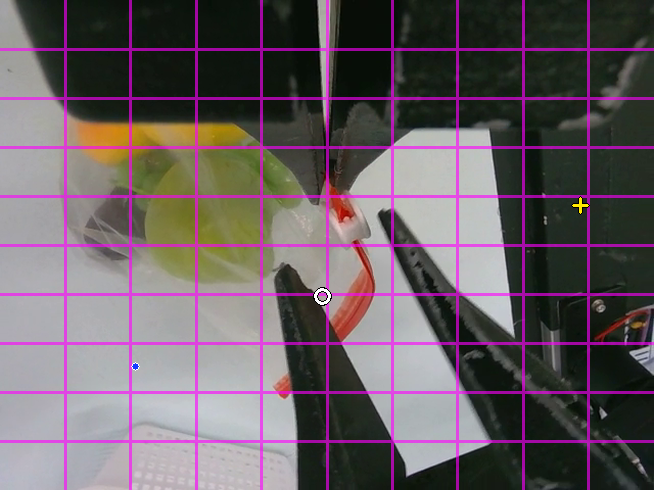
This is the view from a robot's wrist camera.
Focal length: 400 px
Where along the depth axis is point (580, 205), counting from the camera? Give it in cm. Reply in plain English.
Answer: In camera coordinates, point (580, 205) has a depth of 37.4 centimeters.
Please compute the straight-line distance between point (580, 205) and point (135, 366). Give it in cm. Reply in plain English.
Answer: The segment joining point (580, 205) and point (135, 366) has a length of 47.3 centimeters.
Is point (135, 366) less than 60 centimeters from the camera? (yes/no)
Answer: Yes.
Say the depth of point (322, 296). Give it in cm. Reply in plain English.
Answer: The depth at point (322, 296) is 39.3 centimeters.
